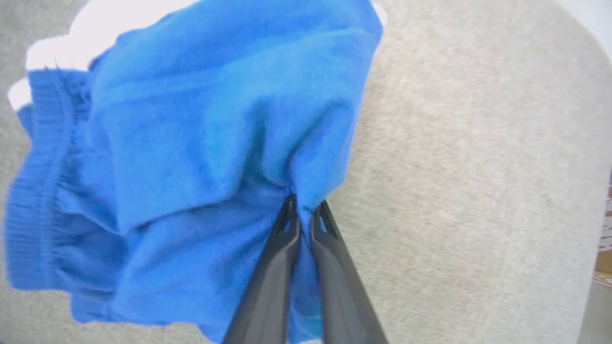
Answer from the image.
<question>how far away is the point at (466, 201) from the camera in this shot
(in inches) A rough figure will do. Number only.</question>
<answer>7</answer>
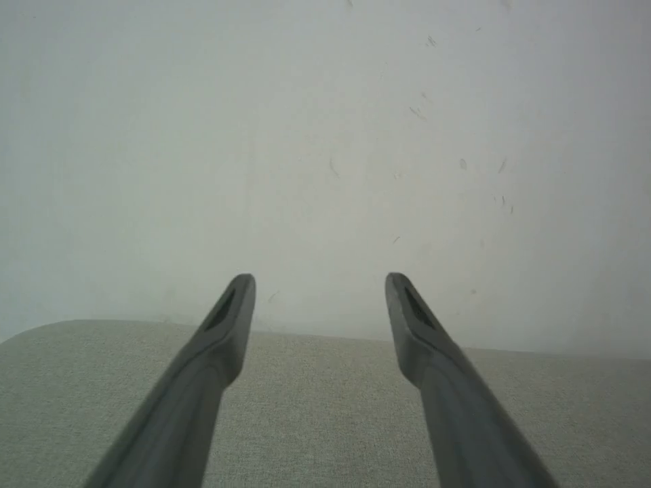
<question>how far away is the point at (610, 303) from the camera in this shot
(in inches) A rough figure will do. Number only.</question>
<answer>23</answer>
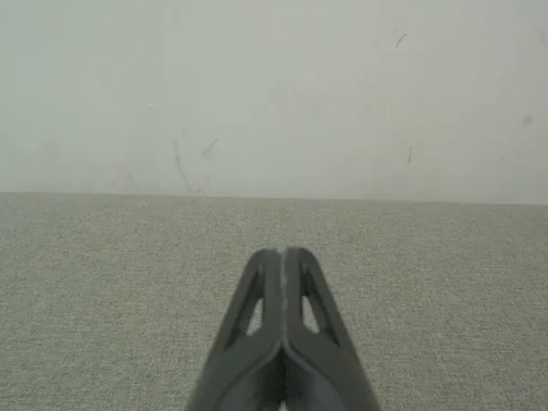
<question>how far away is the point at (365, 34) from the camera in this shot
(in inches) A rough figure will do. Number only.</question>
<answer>21</answer>
